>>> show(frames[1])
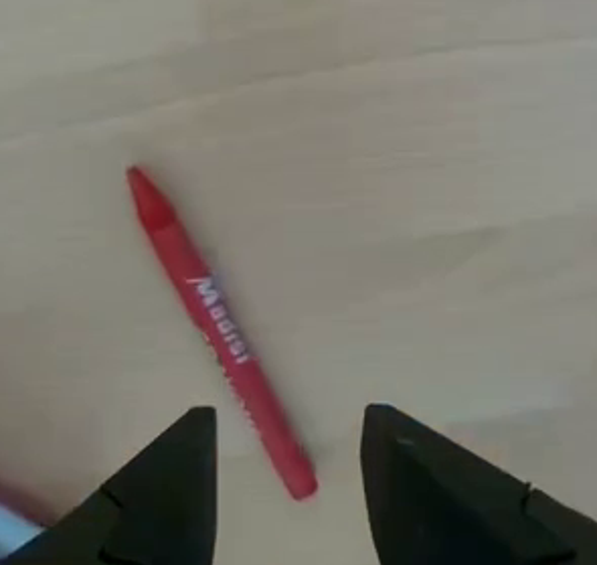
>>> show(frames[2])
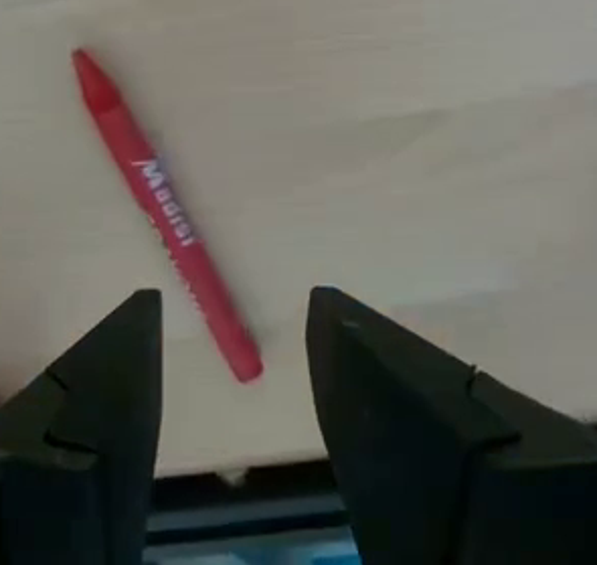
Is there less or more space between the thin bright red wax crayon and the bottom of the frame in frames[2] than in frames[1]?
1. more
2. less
1.

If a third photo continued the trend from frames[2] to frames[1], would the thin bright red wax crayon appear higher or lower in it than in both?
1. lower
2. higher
1.

